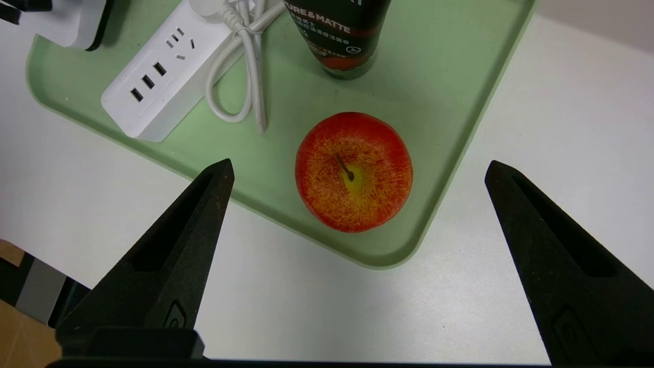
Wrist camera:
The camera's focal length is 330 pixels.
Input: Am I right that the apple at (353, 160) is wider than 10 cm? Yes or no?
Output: no
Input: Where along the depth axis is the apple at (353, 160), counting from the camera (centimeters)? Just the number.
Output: 19.9
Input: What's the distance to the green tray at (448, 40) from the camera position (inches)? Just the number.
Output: 9.9
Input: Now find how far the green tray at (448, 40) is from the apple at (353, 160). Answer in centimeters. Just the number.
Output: 13.3
